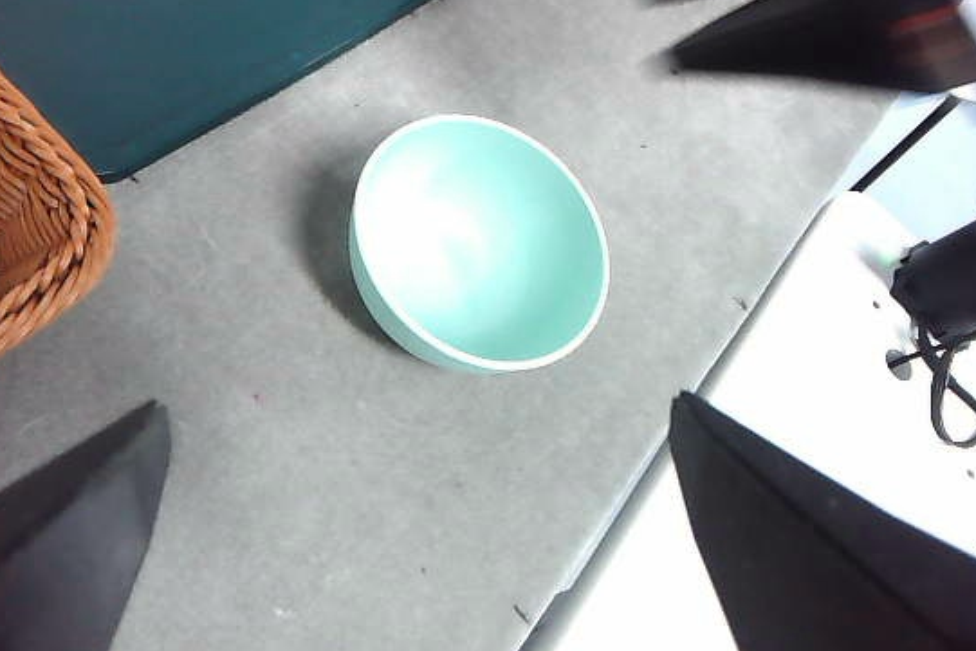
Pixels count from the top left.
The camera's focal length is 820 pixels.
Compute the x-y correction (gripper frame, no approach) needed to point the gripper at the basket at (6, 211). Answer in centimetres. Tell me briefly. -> You'd move 15.2 centimetres to the left and 3.0 centimetres down.
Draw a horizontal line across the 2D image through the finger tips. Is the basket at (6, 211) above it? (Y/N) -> Y.
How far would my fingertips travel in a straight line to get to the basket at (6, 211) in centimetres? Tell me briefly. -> About 23.5 centimetres.
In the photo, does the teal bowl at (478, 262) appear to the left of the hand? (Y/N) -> N.
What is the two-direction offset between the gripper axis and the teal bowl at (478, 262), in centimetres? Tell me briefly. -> Shift 2.7 centimetres to the right and 9.2 centimetres down.
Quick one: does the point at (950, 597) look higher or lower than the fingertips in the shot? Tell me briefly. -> In the shot, the point at (950, 597) appears lower than the fingertips.
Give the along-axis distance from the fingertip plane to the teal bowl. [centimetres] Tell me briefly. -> Still 27.3 centimetres.
